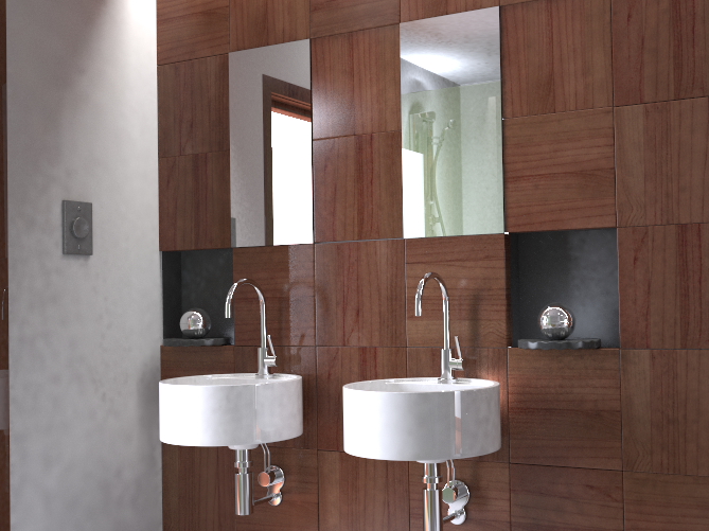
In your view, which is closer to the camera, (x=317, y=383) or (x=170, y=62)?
(x=317, y=383)

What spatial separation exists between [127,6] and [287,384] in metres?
1.39

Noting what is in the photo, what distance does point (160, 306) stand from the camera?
10.6 ft

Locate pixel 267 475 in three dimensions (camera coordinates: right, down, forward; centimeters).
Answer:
(-27, 65, 292)

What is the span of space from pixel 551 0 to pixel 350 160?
29.6 inches

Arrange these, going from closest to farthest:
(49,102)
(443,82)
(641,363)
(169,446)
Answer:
(641,363) → (443,82) → (49,102) → (169,446)

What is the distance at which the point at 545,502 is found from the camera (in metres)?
2.51

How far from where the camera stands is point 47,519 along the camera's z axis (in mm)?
2807

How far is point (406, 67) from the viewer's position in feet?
9.05

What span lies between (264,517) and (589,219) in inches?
54.9

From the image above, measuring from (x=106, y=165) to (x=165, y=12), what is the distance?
23.5 inches

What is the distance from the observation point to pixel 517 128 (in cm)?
258

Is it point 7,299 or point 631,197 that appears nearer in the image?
point 631,197

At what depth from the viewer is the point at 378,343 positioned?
2790 millimetres

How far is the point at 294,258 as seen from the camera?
2955 millimetres

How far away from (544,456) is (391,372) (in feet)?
1.69

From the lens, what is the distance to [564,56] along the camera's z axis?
2.51m

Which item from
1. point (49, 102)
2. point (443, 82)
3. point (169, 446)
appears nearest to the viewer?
point (443, 82)

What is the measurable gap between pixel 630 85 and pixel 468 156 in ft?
1.59

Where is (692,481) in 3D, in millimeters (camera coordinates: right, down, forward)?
(850, 544, 2310)

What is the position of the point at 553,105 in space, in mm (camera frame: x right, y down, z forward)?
(541, -435, 2525)

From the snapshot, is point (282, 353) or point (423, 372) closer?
point (423, 372)

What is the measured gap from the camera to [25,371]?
276 cm
